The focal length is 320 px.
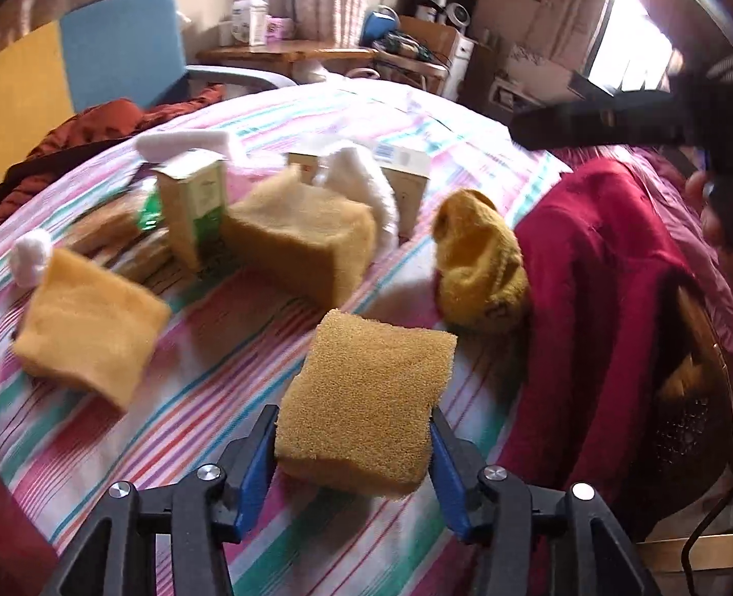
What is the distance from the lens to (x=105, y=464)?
0.298ft

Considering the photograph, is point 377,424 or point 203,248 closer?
point 377,424

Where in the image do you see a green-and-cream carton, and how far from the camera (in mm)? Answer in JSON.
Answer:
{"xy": [195, 205], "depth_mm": 125}

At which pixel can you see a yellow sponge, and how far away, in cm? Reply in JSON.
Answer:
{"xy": [365, 405], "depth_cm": 9.8}

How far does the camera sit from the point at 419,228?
9.05 inches

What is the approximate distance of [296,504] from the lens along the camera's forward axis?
0.103 metres

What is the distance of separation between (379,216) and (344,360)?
0.083 meters

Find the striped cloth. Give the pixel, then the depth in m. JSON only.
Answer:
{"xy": [177, 430], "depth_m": 0.112}

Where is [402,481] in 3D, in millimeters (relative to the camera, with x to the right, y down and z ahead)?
(12, 55, 84)

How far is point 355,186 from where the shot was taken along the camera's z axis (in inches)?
6.08

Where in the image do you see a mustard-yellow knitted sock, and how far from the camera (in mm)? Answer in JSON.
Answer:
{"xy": [480, 266], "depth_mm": 158}

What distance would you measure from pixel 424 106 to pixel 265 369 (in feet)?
1.719

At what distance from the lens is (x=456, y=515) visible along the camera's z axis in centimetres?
6.4

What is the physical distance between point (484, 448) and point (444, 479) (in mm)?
67

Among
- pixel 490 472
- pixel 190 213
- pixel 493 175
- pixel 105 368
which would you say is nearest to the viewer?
pixel 490 472

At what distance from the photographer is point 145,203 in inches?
5.97

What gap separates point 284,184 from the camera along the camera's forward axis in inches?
6.18

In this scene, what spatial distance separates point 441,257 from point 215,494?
0.159m

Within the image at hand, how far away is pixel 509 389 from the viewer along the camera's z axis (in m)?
0.154

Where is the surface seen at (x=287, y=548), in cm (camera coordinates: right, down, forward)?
(-3.0, 9.6, 9.0)

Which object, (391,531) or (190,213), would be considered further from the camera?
(190,213)
